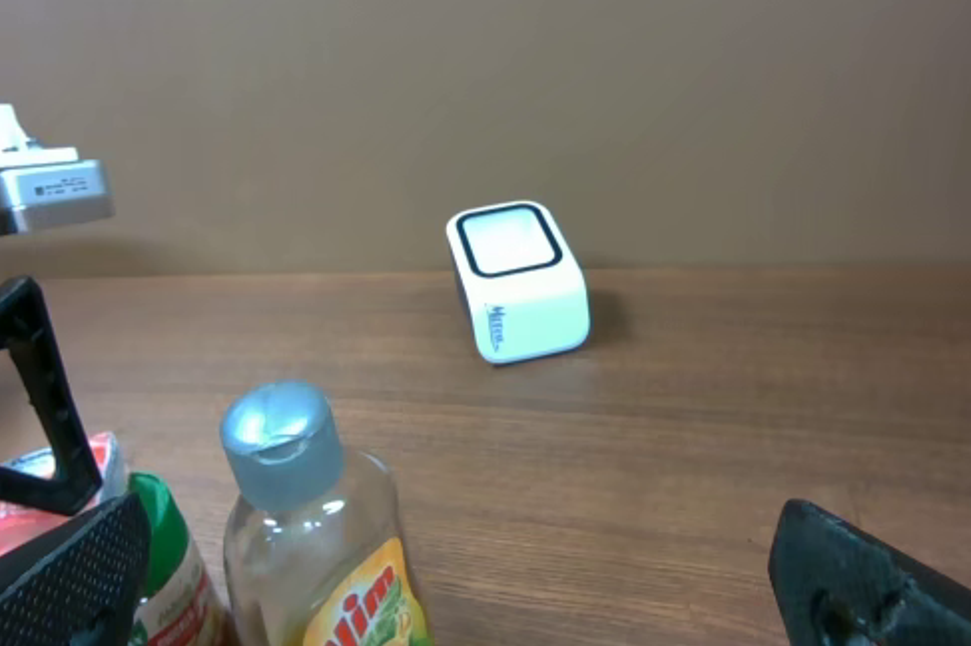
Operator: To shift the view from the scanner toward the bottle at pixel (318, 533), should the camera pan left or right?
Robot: left
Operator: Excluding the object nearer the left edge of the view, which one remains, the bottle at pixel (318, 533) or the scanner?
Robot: the scanner
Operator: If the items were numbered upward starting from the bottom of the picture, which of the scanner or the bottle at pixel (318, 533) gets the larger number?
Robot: the scanner
